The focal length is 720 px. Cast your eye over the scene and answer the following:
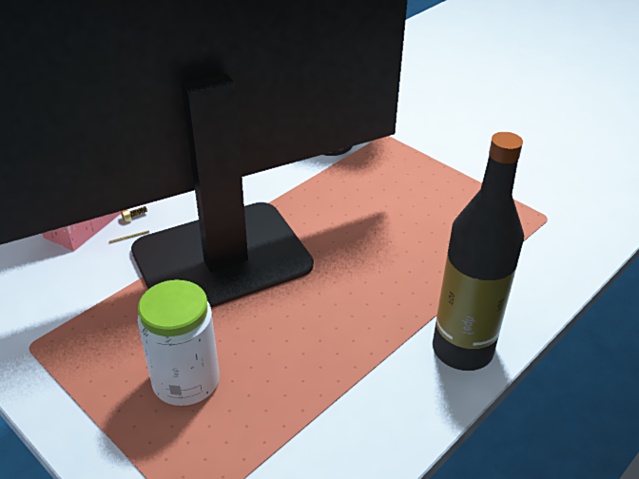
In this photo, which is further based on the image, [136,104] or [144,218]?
[144,218]

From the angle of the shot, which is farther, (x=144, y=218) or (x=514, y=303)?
(x=144, y=218)

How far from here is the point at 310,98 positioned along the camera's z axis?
2.968 ft

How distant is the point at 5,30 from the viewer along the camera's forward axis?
2.261ft

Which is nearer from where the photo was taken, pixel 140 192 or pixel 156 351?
pixel 156 351

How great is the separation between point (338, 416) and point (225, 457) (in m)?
0.133

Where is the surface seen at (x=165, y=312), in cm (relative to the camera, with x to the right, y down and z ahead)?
(-15.9, 7.5, 74.6)

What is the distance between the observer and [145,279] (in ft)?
3.144

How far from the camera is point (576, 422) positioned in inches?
63.99

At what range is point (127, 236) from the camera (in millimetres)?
1036

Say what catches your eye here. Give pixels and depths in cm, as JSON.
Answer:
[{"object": "monitor", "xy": [159, 115], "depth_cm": 82.0}, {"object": "jar", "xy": [179, 342], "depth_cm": 74.2}, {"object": "bottle", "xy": [481, 263], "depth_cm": 75.0}]

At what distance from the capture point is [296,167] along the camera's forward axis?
3.852ft

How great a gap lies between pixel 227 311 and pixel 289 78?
0.304 metres

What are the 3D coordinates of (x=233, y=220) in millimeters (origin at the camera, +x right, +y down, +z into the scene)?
(-111, -24, 932)

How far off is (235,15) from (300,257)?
0.344m

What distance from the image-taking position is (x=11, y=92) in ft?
2.387

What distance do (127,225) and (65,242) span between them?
0.303 ft

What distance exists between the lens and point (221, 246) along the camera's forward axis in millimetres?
949
